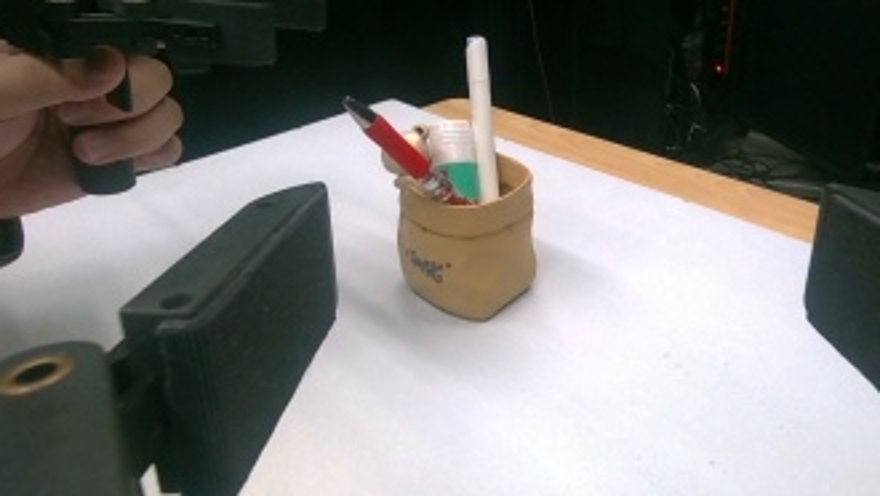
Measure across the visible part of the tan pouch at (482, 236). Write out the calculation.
Real size ≈ 7.9 cm
Opposite edges: (398, 240), (531, 235)
Apparent size = sqrt((531 - 398)^2 + (240 - 235)^2) = 133 px
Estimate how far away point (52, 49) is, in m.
0.215
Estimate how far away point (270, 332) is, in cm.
7.5
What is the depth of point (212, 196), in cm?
49.3
